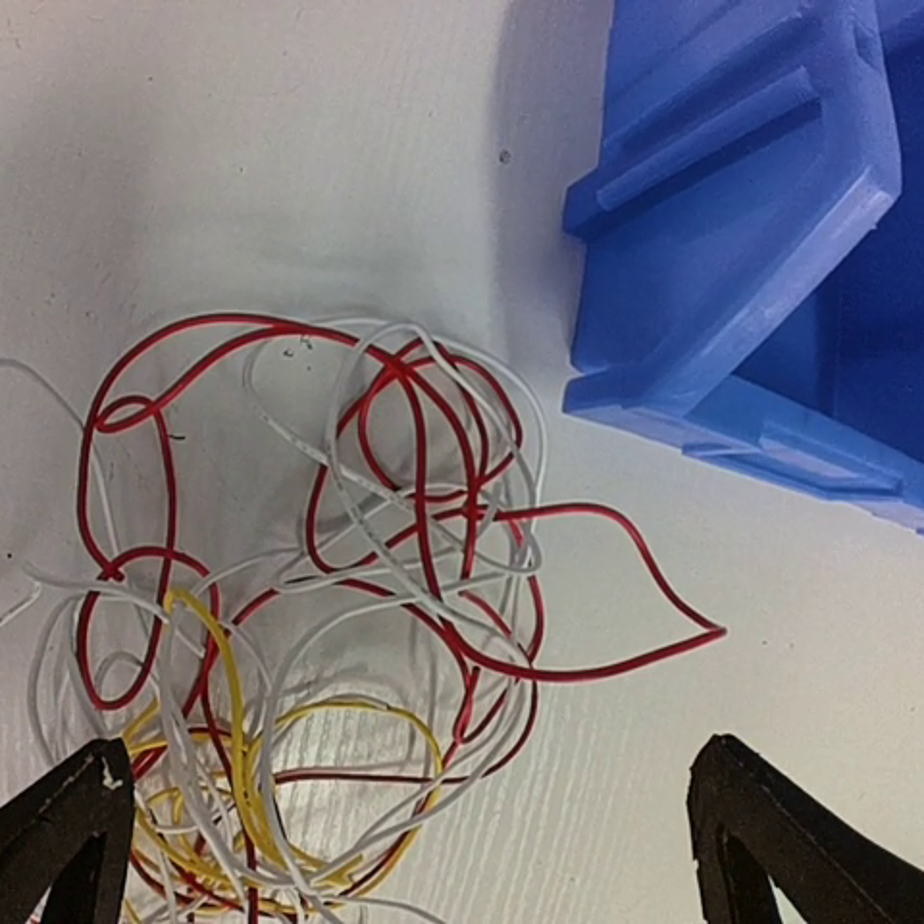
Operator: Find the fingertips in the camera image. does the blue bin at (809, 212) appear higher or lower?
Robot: higher
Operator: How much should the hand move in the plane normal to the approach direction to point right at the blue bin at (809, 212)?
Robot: 0.068 m right, then 0.085 m up
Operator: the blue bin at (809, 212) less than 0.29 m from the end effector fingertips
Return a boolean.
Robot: true
